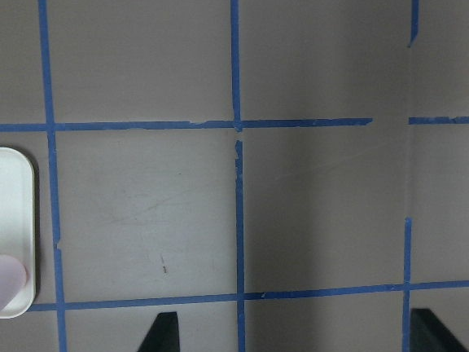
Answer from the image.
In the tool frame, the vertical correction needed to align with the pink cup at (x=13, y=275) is 9.0 centimeters down.
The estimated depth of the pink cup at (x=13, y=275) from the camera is 46.4 centimeters.
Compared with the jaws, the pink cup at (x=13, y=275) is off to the left.
